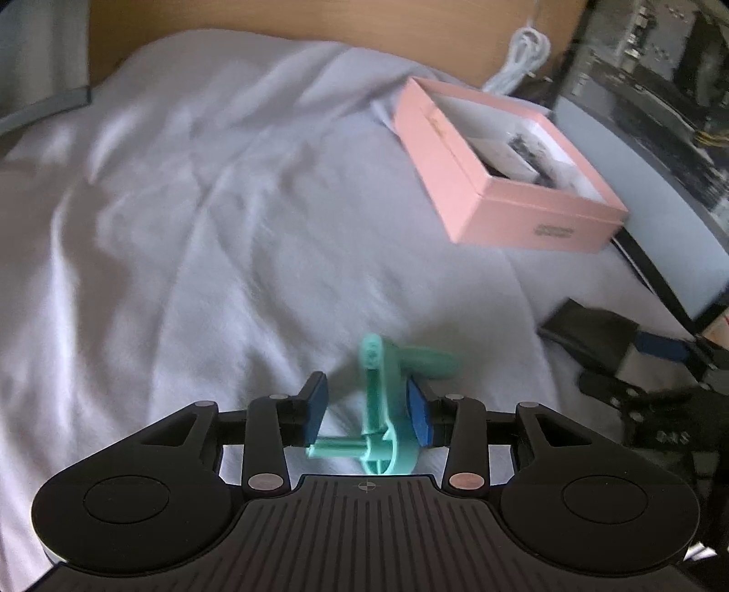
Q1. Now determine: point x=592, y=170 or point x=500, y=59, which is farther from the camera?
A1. point x=500, y=59

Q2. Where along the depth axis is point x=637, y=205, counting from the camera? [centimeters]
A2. 28.8

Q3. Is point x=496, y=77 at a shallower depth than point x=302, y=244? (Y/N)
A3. N

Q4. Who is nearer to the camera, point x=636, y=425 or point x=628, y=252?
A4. point x=636, y=425

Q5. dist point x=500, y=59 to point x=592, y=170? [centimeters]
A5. 22.0

